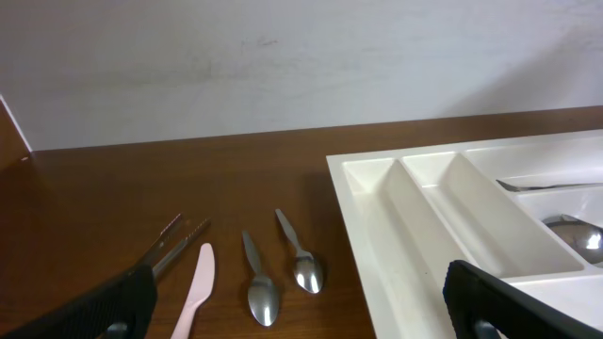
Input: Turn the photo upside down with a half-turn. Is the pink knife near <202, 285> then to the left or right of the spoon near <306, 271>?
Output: right
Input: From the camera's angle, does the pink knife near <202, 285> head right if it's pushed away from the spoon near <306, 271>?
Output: no
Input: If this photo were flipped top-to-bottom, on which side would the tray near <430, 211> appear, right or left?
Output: right
